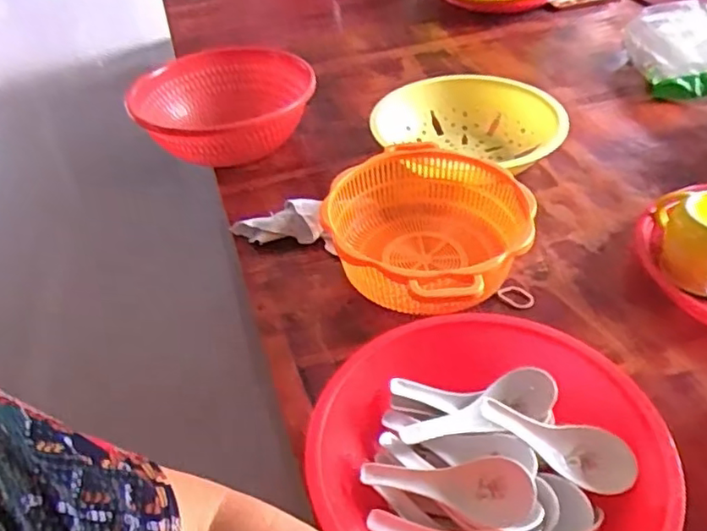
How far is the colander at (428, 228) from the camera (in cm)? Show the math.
Endpoints: (321, 223), (535, 223)
True span ≈ 23.5 cm
Span in the image = 535 - 321 = 214 px
Focal length ≈ 630 px
Depth = focal length · true span / span in the image = 630 · 23.5 / 214 = 69.2 cm
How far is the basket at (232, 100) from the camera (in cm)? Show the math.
Endpoints: (125, 97), (312, 97)
True span ≈ 27.4 cm
Span in the image = 312 - 125 = 187 px
Depth = focal length · true span / span in the image = 630 · 27.4 / 187 = 92.3 cm
